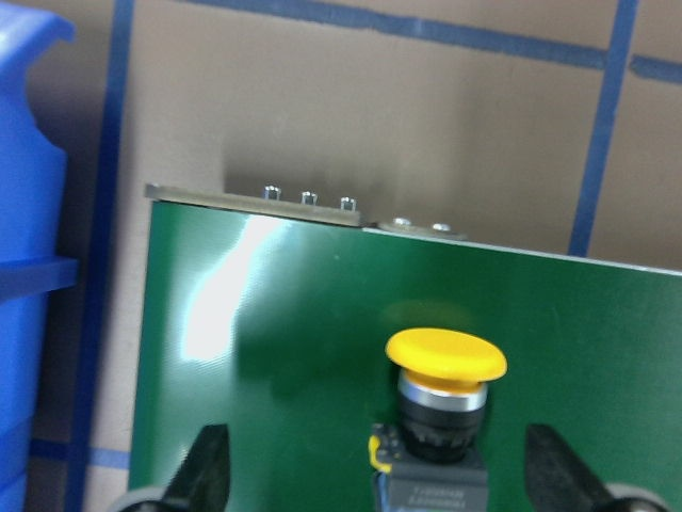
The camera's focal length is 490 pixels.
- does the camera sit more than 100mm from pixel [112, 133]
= yep
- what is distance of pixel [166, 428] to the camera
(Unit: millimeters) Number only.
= 190
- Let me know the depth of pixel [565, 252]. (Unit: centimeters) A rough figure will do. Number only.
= 25
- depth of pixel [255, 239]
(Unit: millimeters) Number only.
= 182
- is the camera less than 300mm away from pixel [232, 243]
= yep
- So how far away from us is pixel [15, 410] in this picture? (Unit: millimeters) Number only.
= 236
